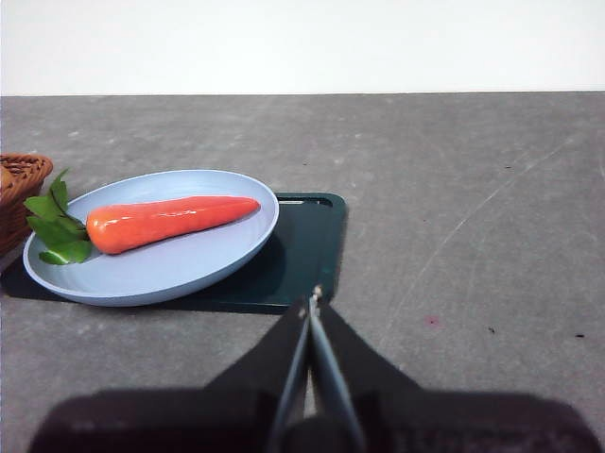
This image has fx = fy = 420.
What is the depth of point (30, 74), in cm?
82.0
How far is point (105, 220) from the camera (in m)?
0.334
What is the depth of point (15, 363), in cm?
27.8
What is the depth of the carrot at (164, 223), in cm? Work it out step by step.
Physical size: about 12.7 cm
Edges: (88, 232), (246, 215)
Apparent size = sqrt((246 - 88)^2 + (232 - 215)^2) = 159 px
Distance = focal length * physical size / apparent size = 420 * 12.7 / 159 = 33.5 cm
